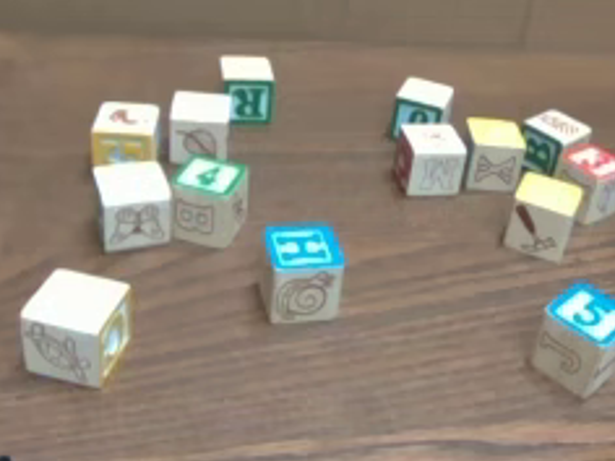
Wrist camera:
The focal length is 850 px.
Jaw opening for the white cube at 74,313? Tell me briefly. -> It's about 1.7 inches across.
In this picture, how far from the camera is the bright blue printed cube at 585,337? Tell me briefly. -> Approximately 13.6 inches.
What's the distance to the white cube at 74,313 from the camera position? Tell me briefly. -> 12.2 inches, roughly.
